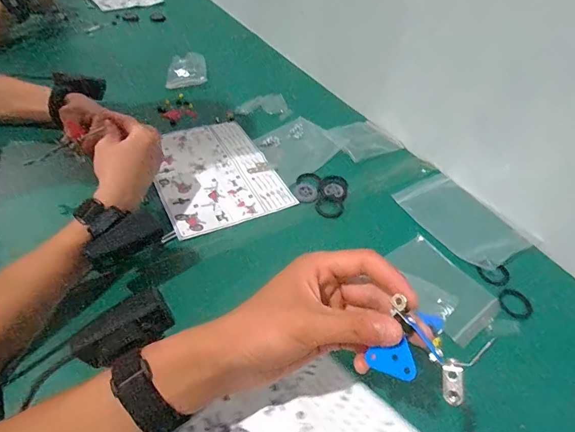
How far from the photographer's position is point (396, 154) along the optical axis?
62.3 cm

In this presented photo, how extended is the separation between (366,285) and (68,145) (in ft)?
1.322

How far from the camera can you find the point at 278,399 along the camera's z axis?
0.337 meters

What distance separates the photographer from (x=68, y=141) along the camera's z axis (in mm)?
471

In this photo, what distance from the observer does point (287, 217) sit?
508 mm

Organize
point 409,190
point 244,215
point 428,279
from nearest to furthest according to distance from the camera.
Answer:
point 428,279, point 244,215, point 409,190

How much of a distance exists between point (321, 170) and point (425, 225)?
6.90 inches

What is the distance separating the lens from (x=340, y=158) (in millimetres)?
599

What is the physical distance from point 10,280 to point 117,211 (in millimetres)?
106

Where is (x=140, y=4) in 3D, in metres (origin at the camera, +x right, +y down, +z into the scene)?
(-0.386, -0.555, 1.006)

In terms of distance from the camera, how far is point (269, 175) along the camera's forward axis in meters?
0.560

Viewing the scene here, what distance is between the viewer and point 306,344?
242 millimetres

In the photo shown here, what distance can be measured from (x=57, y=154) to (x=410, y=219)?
1.510ft

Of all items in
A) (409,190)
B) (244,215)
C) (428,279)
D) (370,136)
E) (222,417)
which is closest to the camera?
(222,417)

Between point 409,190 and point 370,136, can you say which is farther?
point 370,136

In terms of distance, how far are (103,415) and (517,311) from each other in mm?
424

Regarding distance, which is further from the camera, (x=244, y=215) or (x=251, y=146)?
(x=251, y=146)

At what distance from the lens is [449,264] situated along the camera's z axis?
18.49 inches

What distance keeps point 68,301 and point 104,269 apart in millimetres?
40

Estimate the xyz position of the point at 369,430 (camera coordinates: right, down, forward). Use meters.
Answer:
(0.068, 0.178, 0.315)

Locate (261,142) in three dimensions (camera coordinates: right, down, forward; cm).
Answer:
(-4.1, -12.0, 62.0)

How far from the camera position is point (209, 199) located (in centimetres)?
51.4
